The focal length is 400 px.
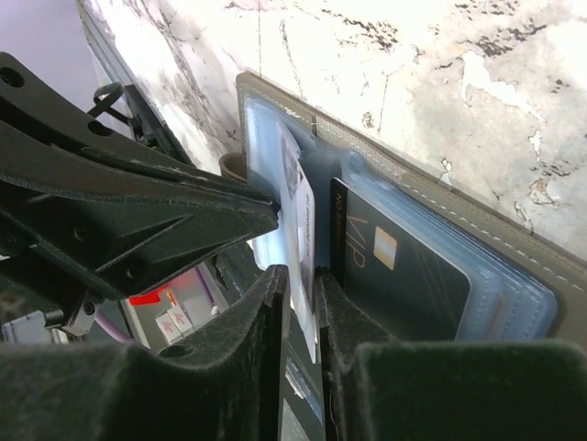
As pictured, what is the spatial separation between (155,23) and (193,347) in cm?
25.1

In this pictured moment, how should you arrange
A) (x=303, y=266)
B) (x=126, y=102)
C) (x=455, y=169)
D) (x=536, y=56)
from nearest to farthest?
1. (x=536, y=56)
2. (x=455, y=169)
3. (x=303, y=266)
4. (x=126, y=102)

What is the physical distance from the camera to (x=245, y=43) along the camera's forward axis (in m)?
0.164

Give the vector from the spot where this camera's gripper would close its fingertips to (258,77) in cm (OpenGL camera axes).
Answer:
(-1.7, 7.9, -1.7)

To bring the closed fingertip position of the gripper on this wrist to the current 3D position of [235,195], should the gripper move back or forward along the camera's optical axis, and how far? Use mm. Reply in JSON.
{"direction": "forward", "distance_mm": 22}

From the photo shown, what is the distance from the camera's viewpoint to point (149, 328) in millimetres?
1987

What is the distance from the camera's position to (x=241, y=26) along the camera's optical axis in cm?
16.2

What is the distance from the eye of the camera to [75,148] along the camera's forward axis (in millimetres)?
159

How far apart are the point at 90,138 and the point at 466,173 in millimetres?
142

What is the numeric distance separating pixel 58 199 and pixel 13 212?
17 millimetres

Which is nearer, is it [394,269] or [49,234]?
[394,269]

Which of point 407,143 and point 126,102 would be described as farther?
point 126,102

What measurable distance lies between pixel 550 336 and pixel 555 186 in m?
0.033

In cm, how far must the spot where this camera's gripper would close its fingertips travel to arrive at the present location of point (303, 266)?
0.4

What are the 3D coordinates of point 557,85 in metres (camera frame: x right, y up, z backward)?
(0.047, 0.024, -0.068)

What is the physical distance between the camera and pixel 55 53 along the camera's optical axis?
0.537 meters

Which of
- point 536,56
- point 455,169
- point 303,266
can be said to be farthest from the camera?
point 303,266

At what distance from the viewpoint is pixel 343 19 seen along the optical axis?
0.109m

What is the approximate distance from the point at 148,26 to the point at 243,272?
18.5cm

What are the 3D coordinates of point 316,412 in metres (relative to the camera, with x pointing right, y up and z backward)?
(0.016, -0.129, -0.266)

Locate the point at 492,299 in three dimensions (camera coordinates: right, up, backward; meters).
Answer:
(0.044, -0.018, -0.086)

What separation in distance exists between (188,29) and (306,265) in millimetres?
150

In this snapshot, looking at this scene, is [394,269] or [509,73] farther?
[394,269]

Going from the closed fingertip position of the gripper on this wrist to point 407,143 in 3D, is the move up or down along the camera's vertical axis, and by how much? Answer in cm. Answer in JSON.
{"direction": "up", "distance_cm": 4.0}

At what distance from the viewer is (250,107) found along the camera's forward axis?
165mm

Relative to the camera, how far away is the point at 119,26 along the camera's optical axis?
35.3 centimetres

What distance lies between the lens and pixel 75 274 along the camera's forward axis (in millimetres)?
173
